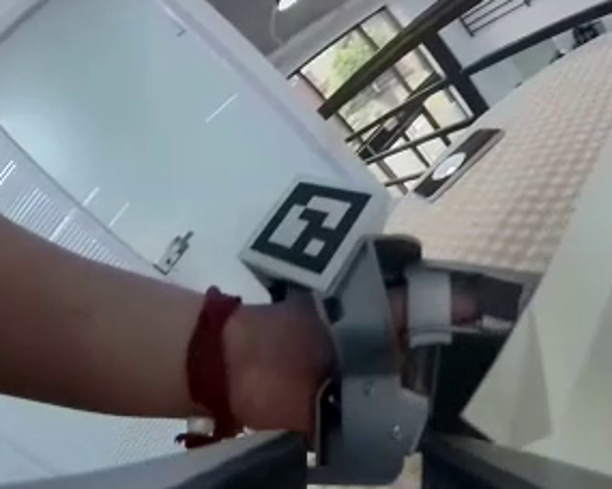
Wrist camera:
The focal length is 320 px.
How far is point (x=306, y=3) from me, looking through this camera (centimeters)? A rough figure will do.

455 centimeters

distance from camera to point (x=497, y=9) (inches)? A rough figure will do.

210 inches

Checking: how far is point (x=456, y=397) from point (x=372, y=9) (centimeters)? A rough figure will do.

741 centimeters

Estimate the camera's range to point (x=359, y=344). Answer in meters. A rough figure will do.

0.13 meters

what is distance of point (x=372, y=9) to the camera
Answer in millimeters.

5663 millimeters

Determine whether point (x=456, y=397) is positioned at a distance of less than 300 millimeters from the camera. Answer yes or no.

yes

